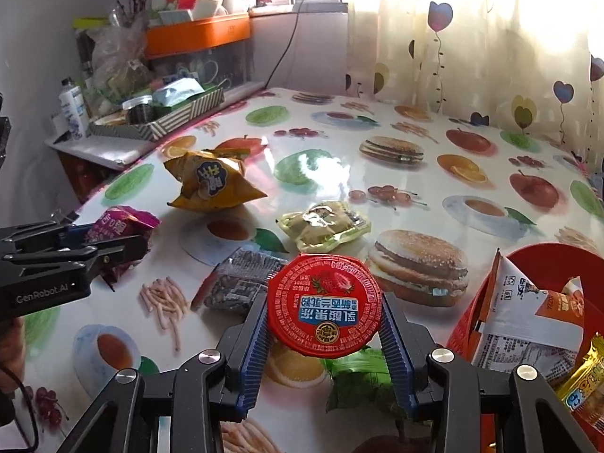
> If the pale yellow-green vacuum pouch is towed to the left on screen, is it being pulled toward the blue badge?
Yes
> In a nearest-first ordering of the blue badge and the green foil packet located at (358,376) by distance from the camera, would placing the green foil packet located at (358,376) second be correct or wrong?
Wrong
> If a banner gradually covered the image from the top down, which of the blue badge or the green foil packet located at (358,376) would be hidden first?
The blue badge
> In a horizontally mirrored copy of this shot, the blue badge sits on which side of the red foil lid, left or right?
Right
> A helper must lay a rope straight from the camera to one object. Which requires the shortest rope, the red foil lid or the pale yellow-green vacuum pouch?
The red foil lid
